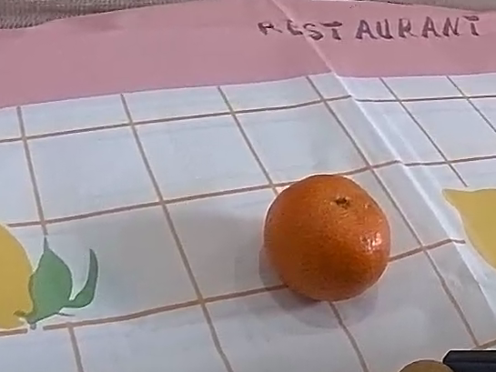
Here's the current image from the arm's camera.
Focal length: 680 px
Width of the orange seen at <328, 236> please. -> About 4.5 centimetres
